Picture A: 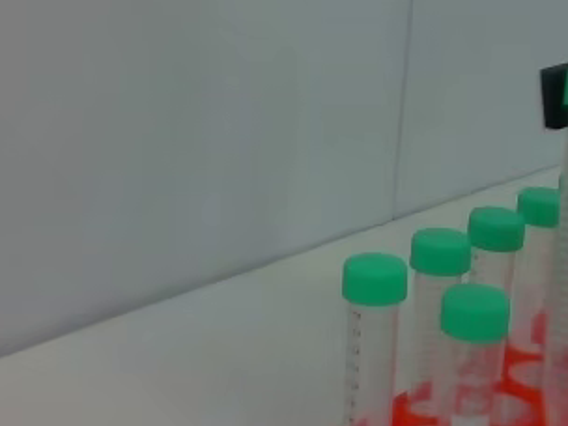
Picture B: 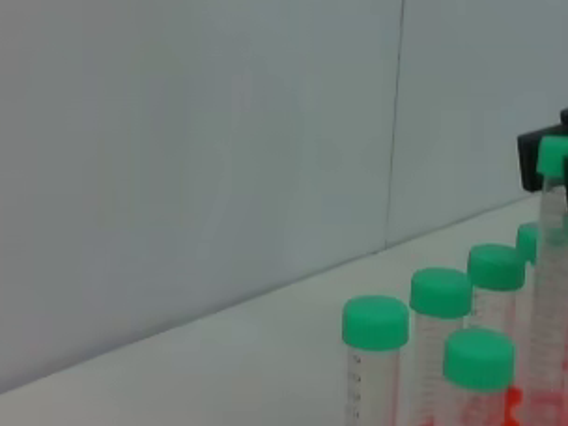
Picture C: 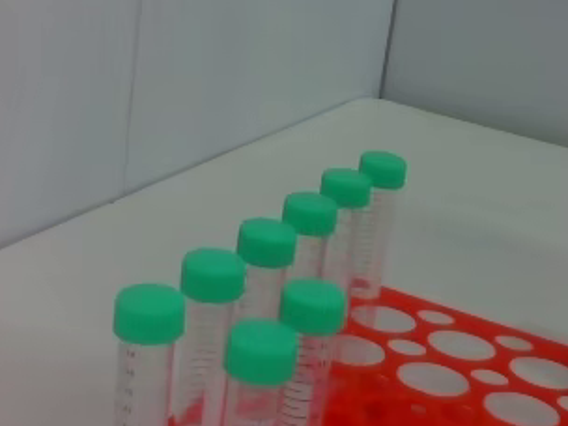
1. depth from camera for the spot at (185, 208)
Approx. 70.5 cm.
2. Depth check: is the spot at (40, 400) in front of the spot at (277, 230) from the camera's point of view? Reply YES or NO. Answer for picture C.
NO.
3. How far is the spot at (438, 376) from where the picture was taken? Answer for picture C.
Approx. 46.1 cm.
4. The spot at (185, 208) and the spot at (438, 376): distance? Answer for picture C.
Approx. 28.2 cm.
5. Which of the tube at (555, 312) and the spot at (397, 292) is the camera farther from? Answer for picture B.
The spot at (397, 292).
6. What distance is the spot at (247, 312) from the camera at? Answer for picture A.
Approx. 59.8 cm.
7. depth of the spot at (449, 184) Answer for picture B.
Approx. 76.6 cm.
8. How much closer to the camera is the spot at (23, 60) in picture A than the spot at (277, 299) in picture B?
14.0 cm.
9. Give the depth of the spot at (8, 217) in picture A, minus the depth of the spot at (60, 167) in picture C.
-11.5 cm.
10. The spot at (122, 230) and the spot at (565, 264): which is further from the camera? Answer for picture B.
The spot at (122, 230).
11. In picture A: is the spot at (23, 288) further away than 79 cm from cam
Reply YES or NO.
NO.
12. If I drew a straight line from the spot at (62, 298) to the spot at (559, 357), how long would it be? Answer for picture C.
Approx. 24.7 cm.
